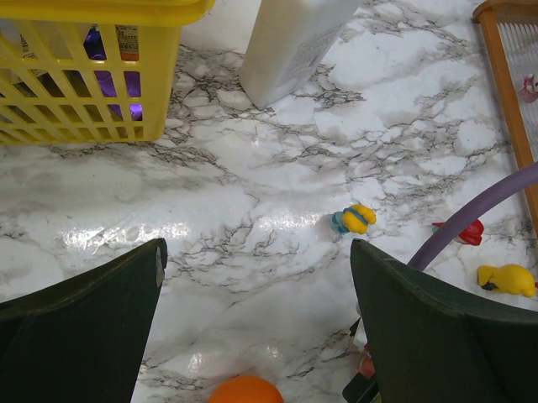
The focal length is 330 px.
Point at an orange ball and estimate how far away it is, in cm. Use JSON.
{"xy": [241, 389], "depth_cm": 27.9}
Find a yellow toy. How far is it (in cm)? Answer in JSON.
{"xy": [510, 279], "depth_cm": 37.0}
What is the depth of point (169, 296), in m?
0.317
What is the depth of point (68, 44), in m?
0.153
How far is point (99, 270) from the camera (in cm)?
10.4
